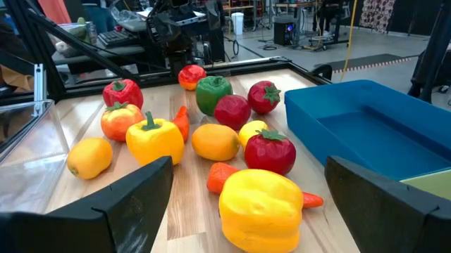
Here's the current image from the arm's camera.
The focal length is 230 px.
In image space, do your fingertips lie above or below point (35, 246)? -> above
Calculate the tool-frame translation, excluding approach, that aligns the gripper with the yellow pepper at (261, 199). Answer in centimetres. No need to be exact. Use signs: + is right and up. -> [2, -8]
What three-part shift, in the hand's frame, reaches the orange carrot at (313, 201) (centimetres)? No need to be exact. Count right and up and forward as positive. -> [9, -12, 12]
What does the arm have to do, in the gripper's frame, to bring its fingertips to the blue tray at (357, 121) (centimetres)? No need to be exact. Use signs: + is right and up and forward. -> [24, -9, 32]
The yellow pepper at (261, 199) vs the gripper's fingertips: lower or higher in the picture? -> lower
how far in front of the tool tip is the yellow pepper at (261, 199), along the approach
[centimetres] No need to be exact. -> 8
